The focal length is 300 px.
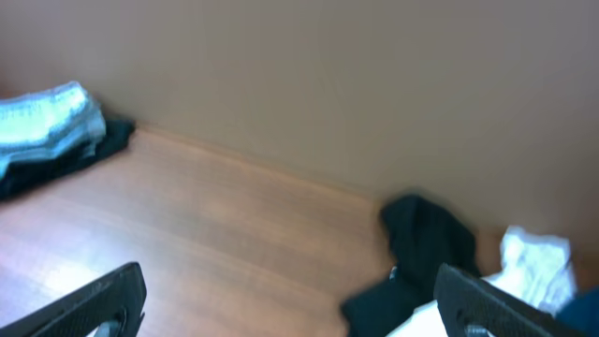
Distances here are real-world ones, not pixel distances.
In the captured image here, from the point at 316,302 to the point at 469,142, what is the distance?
346mm

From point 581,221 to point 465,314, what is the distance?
0.61 metres

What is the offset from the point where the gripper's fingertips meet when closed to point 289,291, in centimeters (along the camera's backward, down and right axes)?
(-35.0, 14.7, -1.0)

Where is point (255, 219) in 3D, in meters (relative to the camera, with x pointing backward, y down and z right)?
(-0.543, 0.093, -0.074)

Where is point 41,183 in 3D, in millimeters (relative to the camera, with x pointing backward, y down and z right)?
(-556, 30, -472)

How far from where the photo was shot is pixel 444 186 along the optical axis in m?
0.55

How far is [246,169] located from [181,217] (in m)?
0.17

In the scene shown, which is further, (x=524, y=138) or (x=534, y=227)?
(x=534, y=227)

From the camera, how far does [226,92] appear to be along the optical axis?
1.928 ft

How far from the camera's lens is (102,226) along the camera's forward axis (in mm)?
500

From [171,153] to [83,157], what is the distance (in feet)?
0.54

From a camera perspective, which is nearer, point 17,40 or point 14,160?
point 14,160

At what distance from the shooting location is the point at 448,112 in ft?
1.54

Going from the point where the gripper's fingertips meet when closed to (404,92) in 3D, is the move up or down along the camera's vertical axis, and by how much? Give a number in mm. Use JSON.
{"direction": "up", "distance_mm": 152}

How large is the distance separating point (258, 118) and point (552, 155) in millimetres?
491

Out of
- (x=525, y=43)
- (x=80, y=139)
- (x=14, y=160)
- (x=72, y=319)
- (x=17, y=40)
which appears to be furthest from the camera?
(x=17, y=40)

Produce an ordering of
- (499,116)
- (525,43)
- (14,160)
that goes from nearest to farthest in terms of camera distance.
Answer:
(525,43), (499,116), (14,160)

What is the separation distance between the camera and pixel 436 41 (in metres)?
0.41

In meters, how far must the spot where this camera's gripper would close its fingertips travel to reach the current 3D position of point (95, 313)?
0.05

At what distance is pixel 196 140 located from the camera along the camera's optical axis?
70.3 centimetres

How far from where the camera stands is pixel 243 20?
0.49 metres

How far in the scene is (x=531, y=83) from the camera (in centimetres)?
40.6

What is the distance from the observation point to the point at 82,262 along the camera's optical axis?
44.8cm

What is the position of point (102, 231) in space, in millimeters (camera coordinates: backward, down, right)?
(-492, 105, -317)

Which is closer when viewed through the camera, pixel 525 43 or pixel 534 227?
pixel 525 43

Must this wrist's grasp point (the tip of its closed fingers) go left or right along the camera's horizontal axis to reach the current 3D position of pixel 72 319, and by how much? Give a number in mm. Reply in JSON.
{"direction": "left", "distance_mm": 47}

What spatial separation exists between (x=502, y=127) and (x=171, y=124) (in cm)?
64.7
